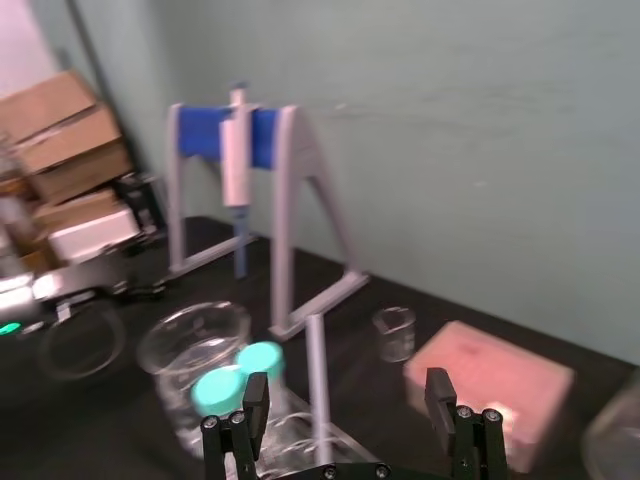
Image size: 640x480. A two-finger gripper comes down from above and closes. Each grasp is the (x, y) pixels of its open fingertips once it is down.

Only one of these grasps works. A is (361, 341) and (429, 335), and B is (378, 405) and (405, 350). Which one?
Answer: A

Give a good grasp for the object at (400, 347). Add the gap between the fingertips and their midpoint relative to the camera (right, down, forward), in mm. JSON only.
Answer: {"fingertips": [[369, 339], [421, 338]], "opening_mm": 60, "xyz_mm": [82, 106, 451]}

